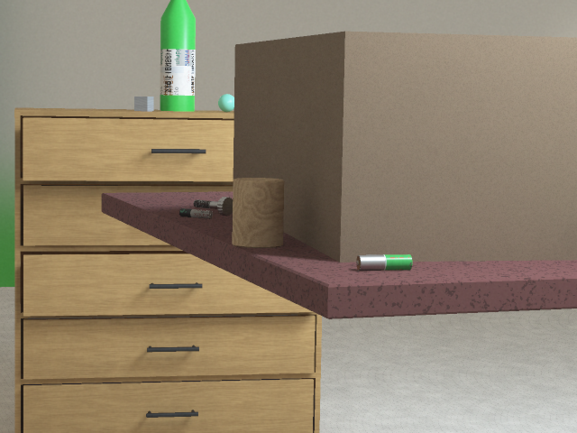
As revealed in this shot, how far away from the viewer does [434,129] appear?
1.322 m

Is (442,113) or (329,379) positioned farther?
(329,379)

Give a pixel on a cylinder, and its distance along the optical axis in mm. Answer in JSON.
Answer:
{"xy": [258, 212], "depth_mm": 1407}

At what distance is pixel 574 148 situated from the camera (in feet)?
4.443

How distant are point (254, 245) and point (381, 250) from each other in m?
0.153

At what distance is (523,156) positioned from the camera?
4.409 ft

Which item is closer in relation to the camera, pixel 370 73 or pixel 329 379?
pixel 370 73

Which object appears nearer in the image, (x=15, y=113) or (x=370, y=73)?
(x=370, y=73)

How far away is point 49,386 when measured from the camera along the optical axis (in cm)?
334.6

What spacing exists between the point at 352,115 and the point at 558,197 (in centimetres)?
22.7

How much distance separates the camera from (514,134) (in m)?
1.339

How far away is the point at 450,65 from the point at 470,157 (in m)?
0.091

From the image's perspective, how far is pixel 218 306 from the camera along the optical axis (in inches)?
132.19

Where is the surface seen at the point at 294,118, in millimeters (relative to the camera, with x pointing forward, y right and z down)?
(1511, 6, -108)

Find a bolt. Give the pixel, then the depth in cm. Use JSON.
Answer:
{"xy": [220, 207], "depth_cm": 173.0}

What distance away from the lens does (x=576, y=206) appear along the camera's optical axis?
1361 millimetres

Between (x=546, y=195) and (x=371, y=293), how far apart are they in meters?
0.265

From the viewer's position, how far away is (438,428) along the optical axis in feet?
11.985

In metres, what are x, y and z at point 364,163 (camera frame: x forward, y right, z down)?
(1.310, 0.073, -0.050)
